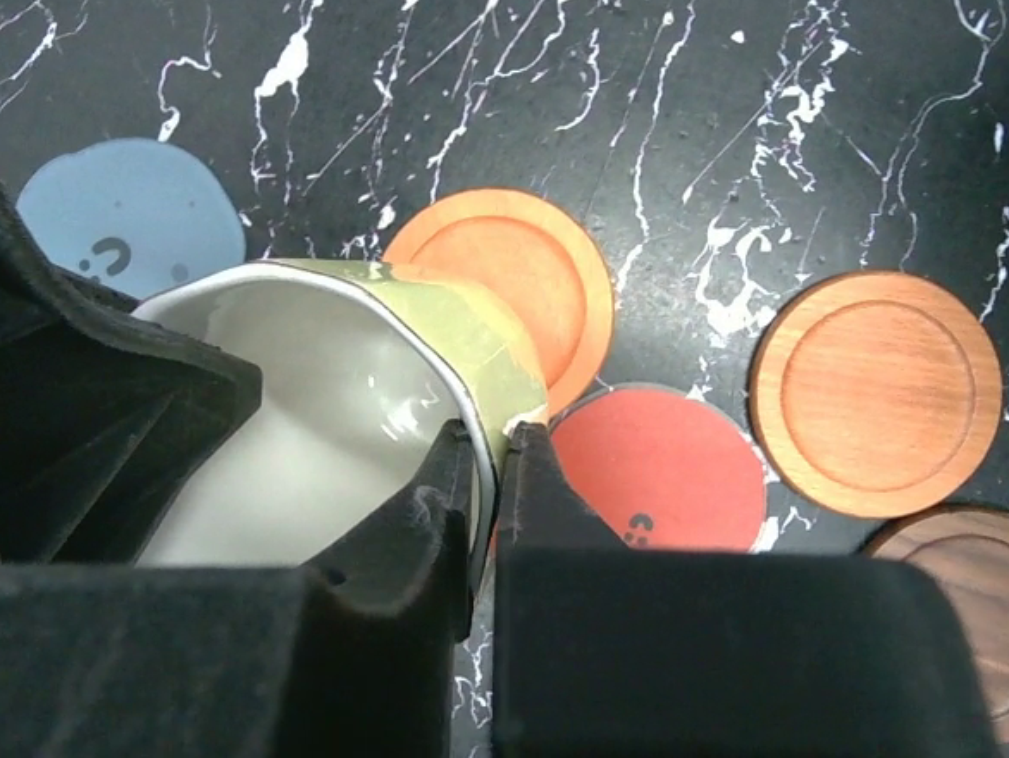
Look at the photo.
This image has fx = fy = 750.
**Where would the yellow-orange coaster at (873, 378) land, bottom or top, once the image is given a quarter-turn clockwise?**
bottom

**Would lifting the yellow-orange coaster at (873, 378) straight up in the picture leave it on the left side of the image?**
no

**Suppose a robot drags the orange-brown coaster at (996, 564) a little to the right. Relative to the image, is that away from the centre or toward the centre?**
away from the centre

